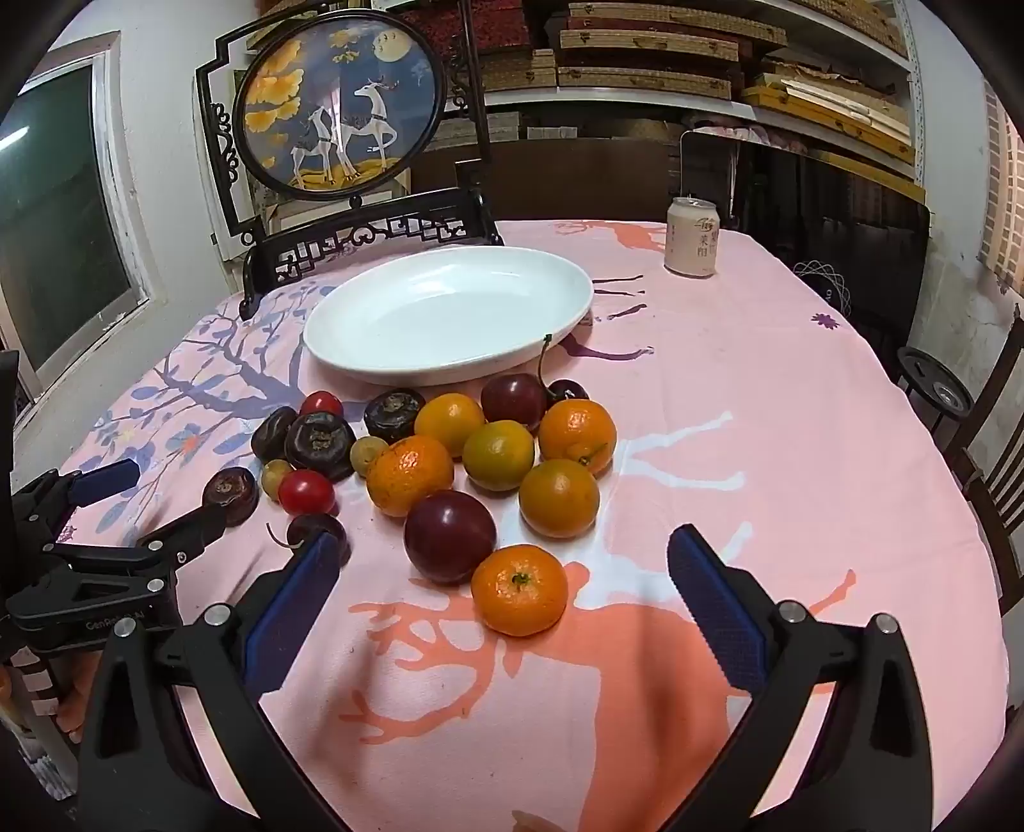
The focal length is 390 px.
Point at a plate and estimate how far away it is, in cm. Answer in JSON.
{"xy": [447, 315], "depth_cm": 35.7}
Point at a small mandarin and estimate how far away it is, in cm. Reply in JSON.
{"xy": [520, 588], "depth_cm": 13.7}
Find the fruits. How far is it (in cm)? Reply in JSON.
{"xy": [447, 461], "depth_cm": 18.9}
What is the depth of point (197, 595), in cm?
15.6
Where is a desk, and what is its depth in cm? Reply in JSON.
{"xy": [767, 397], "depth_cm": 23.5}
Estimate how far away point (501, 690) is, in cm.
12.6
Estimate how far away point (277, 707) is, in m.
0.11
